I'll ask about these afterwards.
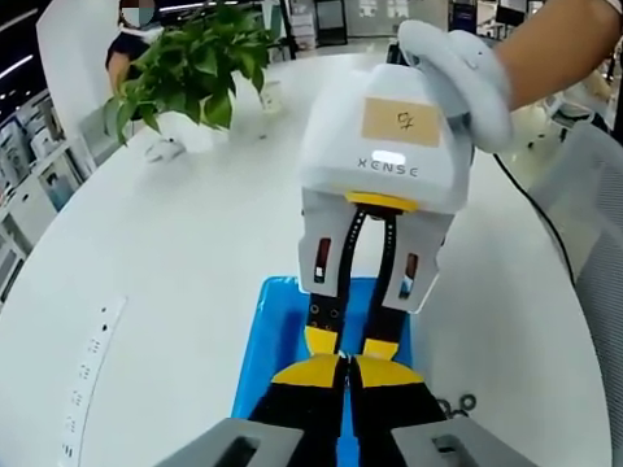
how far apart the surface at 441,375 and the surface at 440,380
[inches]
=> 0.2
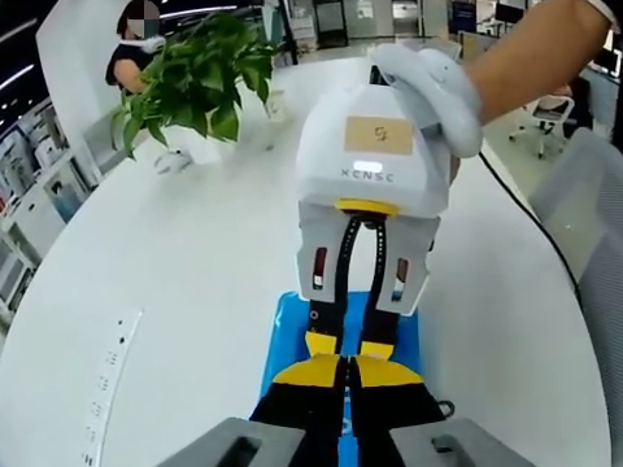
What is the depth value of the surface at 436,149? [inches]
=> 4.2
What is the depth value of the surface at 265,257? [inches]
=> 14.2
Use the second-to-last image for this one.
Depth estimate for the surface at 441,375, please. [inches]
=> 7.6
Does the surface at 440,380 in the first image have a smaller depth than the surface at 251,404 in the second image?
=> Yes.
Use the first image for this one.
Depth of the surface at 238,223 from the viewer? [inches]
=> 15.0
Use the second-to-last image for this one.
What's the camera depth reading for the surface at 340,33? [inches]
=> 180.2
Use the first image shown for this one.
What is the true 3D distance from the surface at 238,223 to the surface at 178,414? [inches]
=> 10.3
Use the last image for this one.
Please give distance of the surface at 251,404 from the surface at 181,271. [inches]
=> 8.9
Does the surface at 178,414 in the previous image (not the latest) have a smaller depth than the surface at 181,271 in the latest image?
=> Yes.
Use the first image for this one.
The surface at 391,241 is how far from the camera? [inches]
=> 6.0
